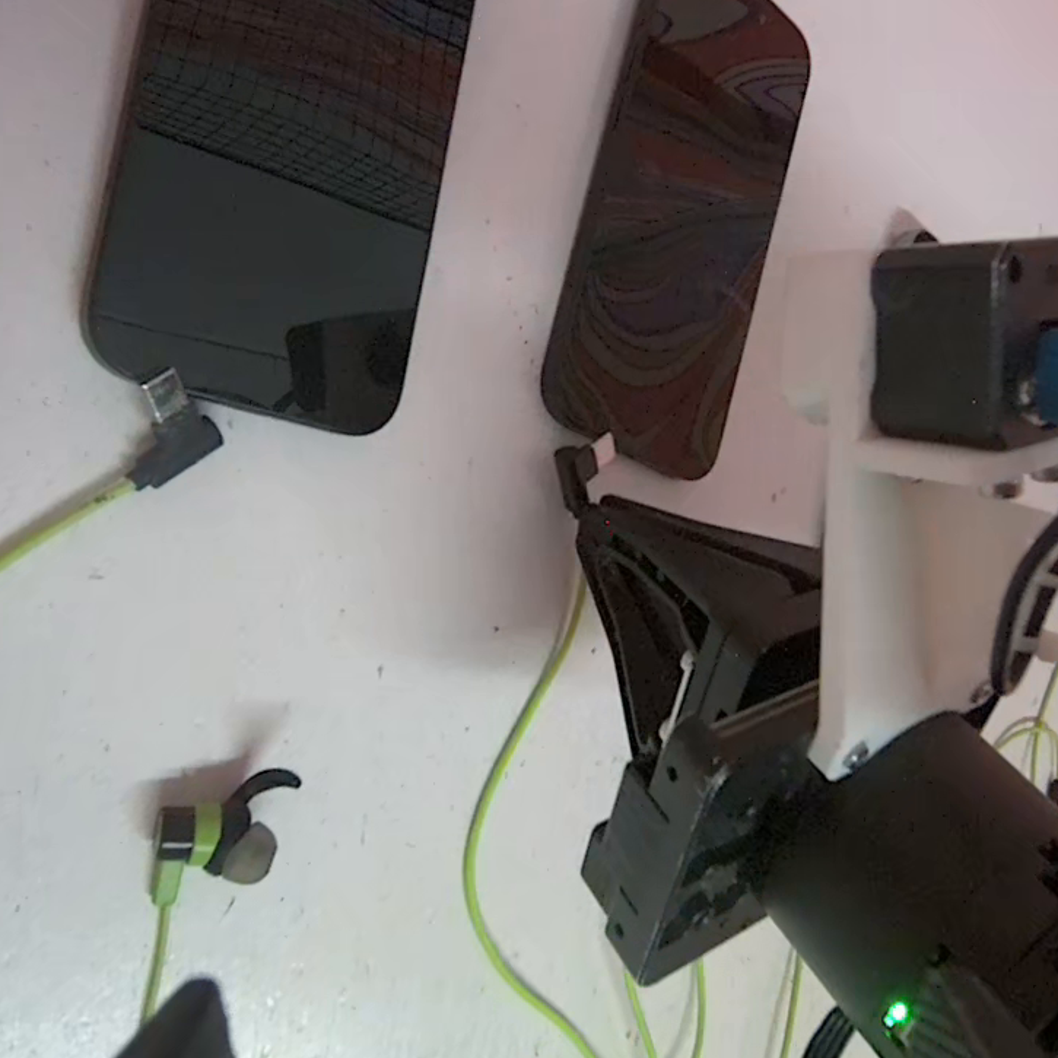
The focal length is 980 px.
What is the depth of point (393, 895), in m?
0.248
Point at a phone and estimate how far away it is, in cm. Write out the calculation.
Location: (257, 275)
Edges: (145, 10), (459, 69)
Apparent size = √((459 - 145)² + (69 - 10)²) = 319 px
Physical size ≈ 7.2 cm
Distance = focal length × physical size / apparent size = 980 × 7.2 / 319 = 22.1 cm
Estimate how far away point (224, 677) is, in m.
0.217
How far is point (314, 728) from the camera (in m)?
0.232
